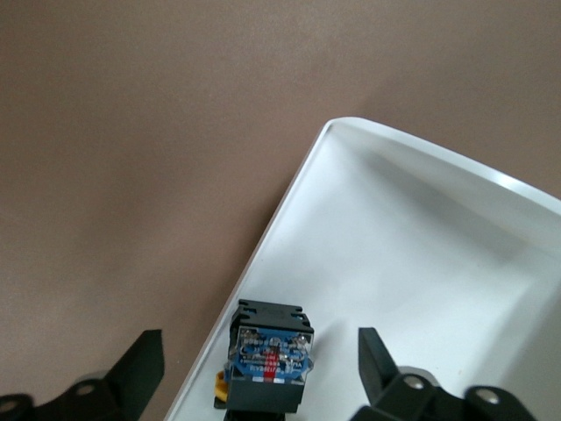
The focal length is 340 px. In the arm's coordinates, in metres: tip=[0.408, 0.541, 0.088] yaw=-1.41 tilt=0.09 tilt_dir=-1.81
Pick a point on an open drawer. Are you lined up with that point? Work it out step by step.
Open drawer: pixel (412, 255)
Spot straight below the gripper: (260, 335)
Error right in the picture ~ 0.080 m
Error up in the picture ~ 0.035 m
Picture right, in the arm's axes = (cos(yaw), sin(yaw)) = (cos(-1.41), sin(-1.41)) = (0.160, -0.987)
Picture up, in the arm's axes = (-sin(yaw), cos(yaw)) = (0.987, 0.160)
Move = error right * picture right + error up * picture up = 0.080 * (0.160, -0.987) + 0.035 * (0.987, 0.160) = (0.047, -0.073) m
New position = tip + move = (0.408, 0.541) + (0.047, -0.073) = (0.455, 0.468) m
Distance to move = sqrt(0.047**2 + (-0.073)**2) = 0.087 m
Lined up (within 0.02 m)? 0.087 >= 0.02, so no
